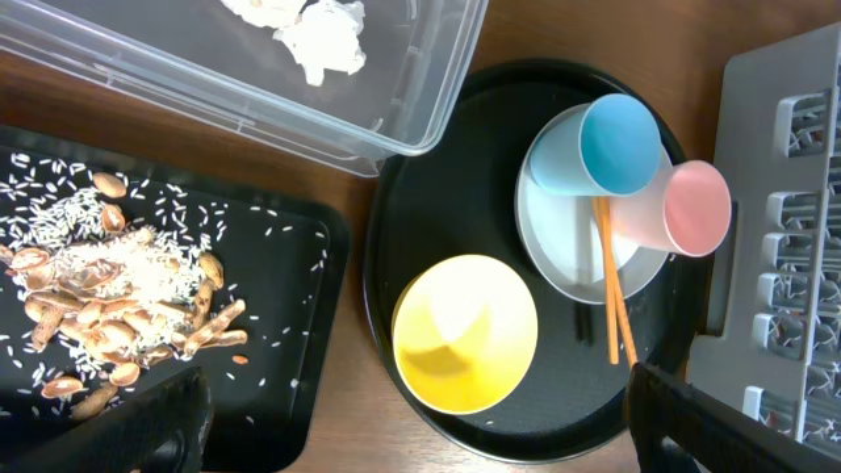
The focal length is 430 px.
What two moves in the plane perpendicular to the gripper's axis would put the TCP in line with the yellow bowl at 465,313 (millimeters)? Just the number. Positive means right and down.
+38, +149

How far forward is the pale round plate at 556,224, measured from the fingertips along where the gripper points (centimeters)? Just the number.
29.3

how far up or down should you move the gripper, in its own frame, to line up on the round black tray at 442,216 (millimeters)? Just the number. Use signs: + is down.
+72

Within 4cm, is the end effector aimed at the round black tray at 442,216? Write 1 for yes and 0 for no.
0

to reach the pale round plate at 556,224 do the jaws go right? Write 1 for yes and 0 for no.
1

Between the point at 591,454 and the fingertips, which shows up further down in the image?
the point at 591,454

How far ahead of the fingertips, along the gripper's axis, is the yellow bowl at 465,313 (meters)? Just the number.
0.231

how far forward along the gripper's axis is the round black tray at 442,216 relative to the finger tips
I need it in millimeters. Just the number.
265

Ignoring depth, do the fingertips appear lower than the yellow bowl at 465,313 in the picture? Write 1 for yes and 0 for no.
1

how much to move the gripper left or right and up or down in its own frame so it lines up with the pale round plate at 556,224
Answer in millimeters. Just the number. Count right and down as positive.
+126, +92

